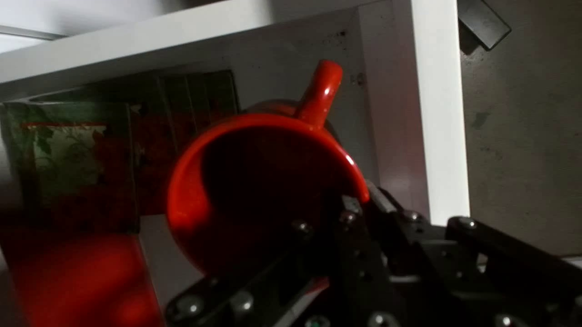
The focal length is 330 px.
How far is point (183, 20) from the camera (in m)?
0.183
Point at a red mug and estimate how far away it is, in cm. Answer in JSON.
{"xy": [257, 168], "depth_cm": 21.0}
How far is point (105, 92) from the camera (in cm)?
30.1
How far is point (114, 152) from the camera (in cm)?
31.3
